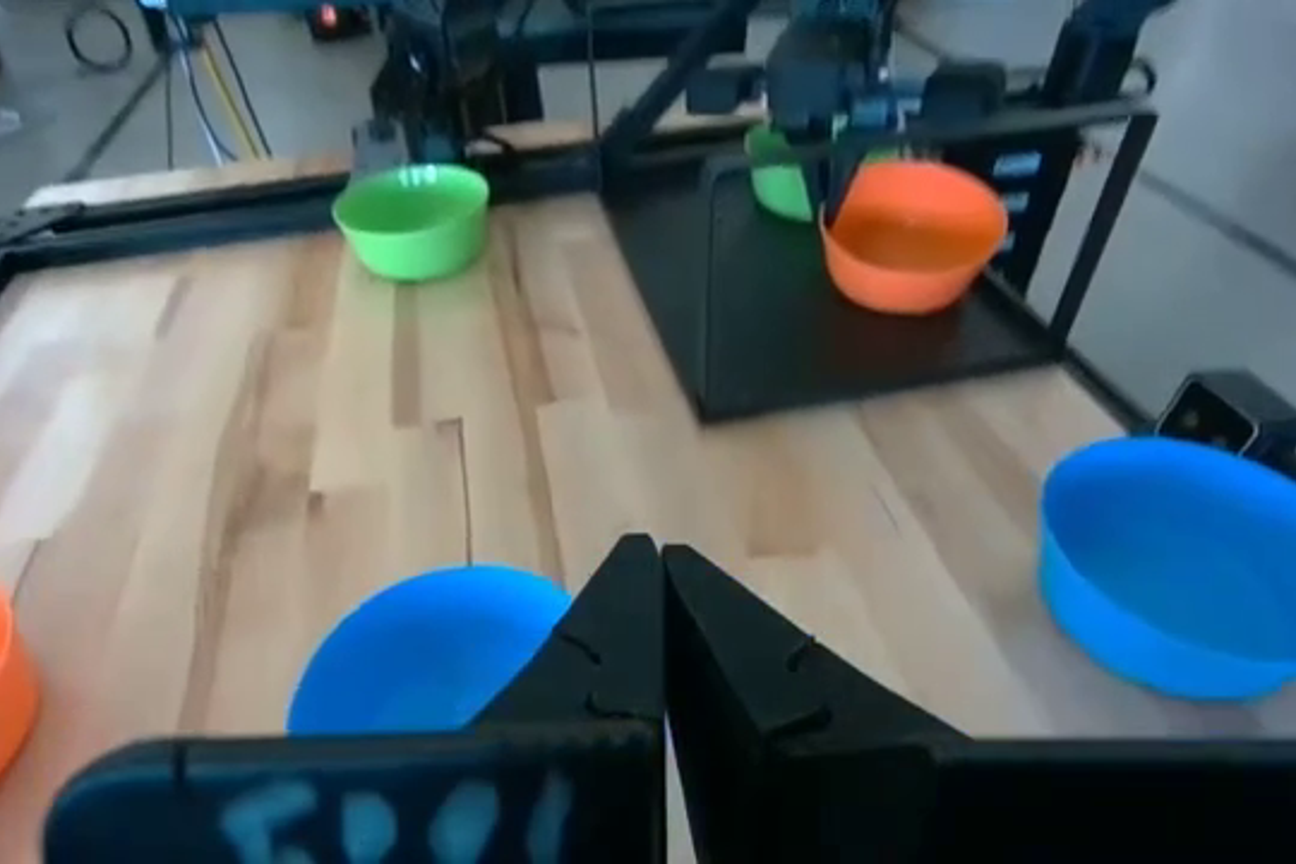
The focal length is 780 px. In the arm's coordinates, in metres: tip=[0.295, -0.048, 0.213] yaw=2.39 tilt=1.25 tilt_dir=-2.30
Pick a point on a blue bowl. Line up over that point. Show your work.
Blue bowl: at (1196, 555)
Spot straight below the gripper: below the picture
Gap right in the picture ≈ 0.254 m
Gap up in the picture ≈ 0.173 m
Picture right, in the arm's axes = (cos(yaw), sin(yaw)) = (cos(2.39), sin(2.39)) = (-0.731, 0.683)
Picture up, in the arm's axes = (-sin(yaw), cos(yaw)) = (-0.683, -0.731)
Move = gap right * picture right + gap up * picture up = 0.254 * (-0.731, 0.683) + 0.173 * (-0.683, -0.731) = (-0.304, 0.047) m
New position = tip + move = (0.295, -0.048) + (-0.304, 0.047) = (-0.009, -0.001) m
Distance to move = sqrt((-0.304)^2 + 0.047^2) = 0.308 m
Lined up to begin with (within 0.02 m)? 0.308 >= 0.02, so no
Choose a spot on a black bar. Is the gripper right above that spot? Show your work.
Black bar: at (1143, 128)
Spot straight below the gripper: below the picture
Gap right in the picture ≈ 0.254 m
Gap up in the picture ≈ 0.318 m
Picture right, in the arm's axes = (cos(yaw), sin(yaw)) = (cos(2.39), sin(2.39)) = (-0.731, 0.683)
Picture up, in the arm's axes = (-sin(yaw), cos(yaw)) = (-0.683, -0.731)
Move = gap right * picture right + gap up * picture up = 0.254 * (-0.731, 0.683) + 0.318 * (-0.683, -0.731) = (-0.403, -0.059) m
New position = tip + move = (0.295, -0.048) + (-0.403, -0.059) = (-0.108, -0.107) m
Distance to move = sqrt((-0.403)^2 + (-0.059)^2) = 0.407 m
Lined up (within 0.02 m)? 0.407 >= 0.02, so no
